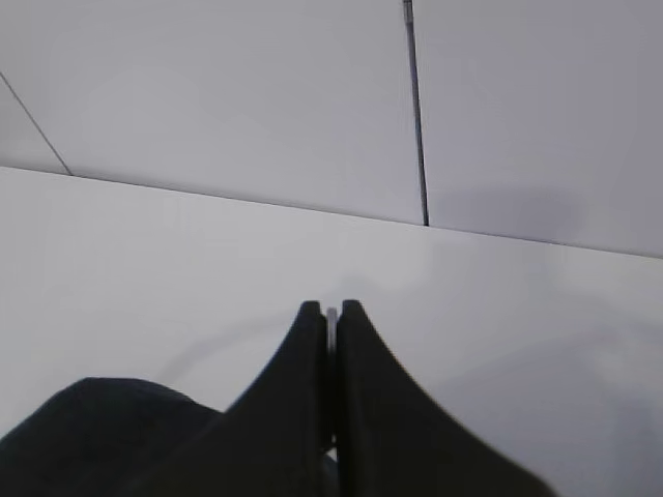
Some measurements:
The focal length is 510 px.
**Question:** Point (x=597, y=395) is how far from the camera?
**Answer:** 312 mm

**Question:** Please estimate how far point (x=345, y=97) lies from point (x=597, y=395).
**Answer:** 253 mm

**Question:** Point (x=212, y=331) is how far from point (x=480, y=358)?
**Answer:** 202 mm

